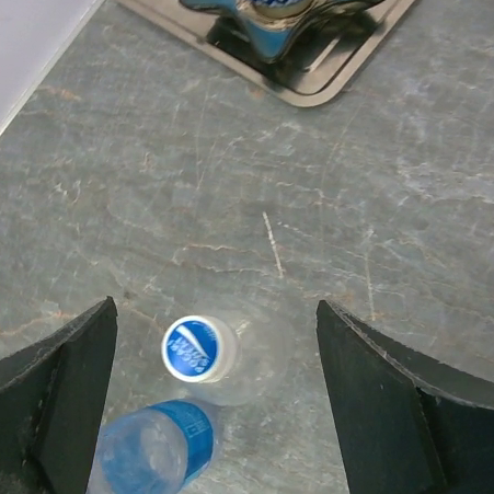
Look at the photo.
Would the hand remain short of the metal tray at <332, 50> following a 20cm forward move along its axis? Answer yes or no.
yes
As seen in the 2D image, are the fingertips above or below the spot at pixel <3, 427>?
above
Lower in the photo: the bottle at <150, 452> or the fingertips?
the bottle at <150, 452>
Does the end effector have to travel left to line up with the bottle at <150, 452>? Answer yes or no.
yes
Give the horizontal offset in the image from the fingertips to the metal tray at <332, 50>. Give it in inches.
4.7in to the right
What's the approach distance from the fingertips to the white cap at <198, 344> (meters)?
0.011m
